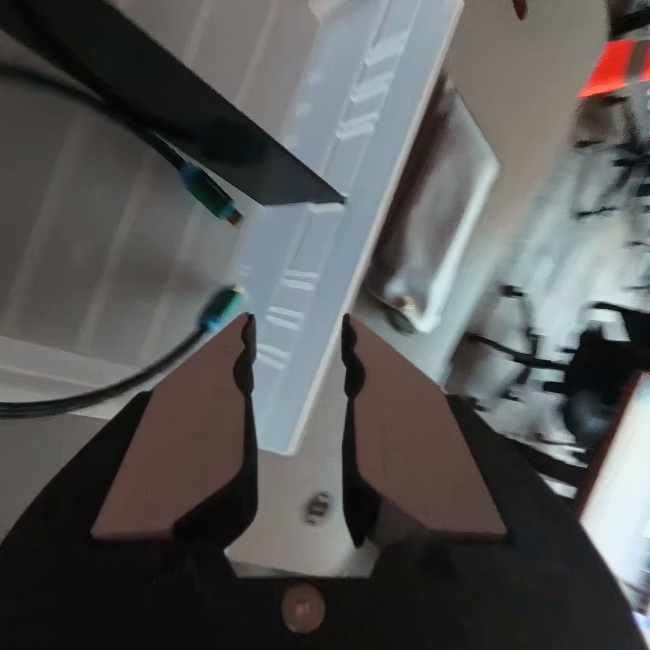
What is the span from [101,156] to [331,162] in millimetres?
126

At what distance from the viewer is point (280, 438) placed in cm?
18.6

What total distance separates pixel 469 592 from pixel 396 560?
0.035ft

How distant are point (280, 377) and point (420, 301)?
205mm

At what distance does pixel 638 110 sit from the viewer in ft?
8.47

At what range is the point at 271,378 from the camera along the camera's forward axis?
0.20 meters

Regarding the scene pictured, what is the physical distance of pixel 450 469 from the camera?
0.07 metres

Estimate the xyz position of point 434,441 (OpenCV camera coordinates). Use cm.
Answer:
(2.3, 2.6, 8.0)

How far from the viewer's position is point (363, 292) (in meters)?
0.34

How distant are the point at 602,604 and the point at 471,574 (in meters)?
0.02

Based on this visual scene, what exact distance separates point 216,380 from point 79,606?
5.4cm

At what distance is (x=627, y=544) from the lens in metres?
1.47

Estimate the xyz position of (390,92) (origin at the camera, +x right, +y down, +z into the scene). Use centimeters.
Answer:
(3.4, -12.2, 21.2)

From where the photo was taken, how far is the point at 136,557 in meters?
0.06

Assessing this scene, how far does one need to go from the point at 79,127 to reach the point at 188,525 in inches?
8.38

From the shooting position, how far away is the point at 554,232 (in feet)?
7.52

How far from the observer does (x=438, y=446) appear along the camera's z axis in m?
0.08

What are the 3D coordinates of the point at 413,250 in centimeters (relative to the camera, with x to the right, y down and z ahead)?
(7.8, -6.4, 34.8)
